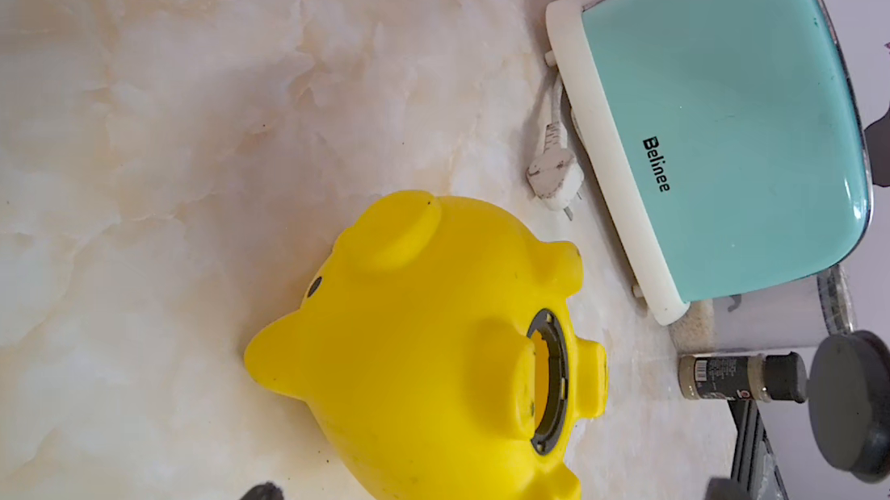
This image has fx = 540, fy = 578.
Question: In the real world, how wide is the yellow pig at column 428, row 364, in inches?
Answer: It measures about 4.3 inches.

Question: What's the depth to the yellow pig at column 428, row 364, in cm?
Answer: Estimated at 16.4 centimetres.

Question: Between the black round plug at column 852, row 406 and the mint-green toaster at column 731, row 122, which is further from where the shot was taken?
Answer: That's the mint-green toaster.

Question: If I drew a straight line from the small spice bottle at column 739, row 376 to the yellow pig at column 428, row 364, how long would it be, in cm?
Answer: The distance is about 44.2 centimetres.

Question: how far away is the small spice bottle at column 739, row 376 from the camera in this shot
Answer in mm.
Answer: Depth: 509 millimetres.

